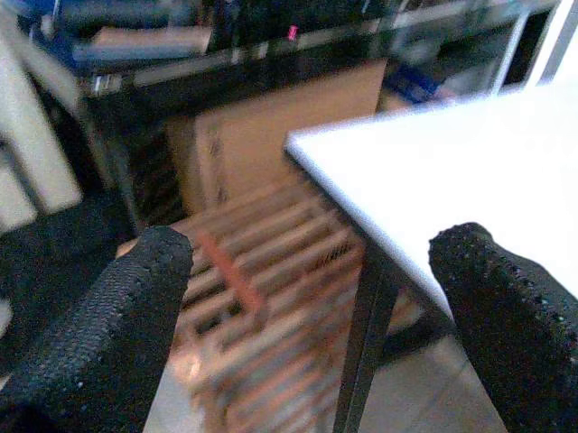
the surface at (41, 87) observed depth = 0.899 meters
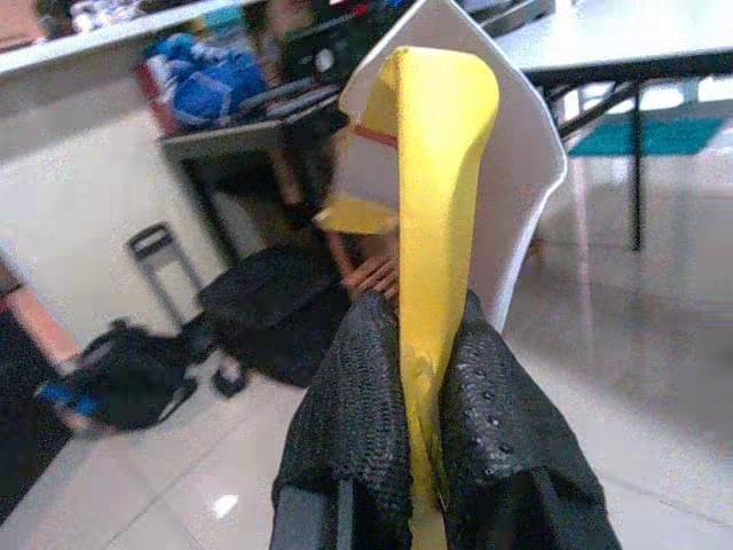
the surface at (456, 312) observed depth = 0.070 meters
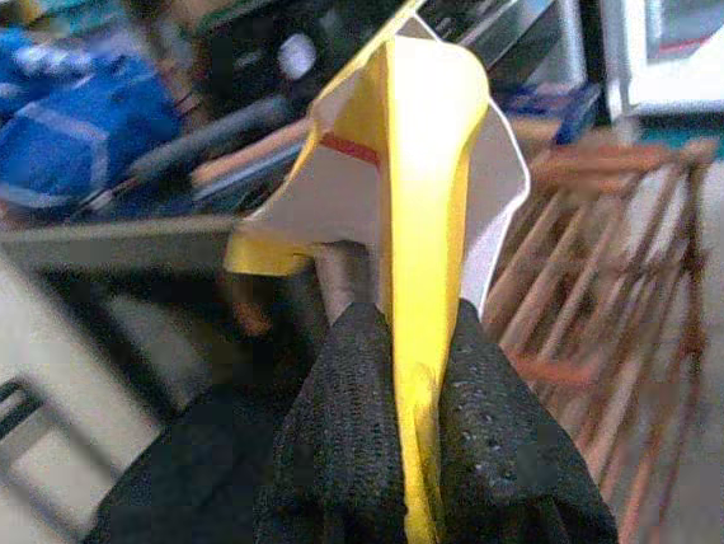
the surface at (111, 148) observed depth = 0.664 meters
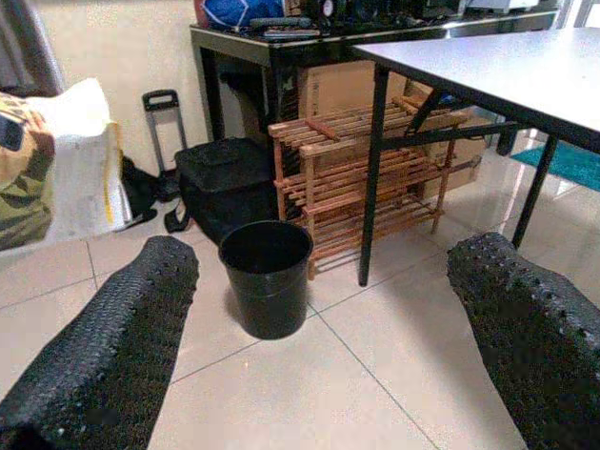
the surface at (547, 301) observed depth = 0.069 meters
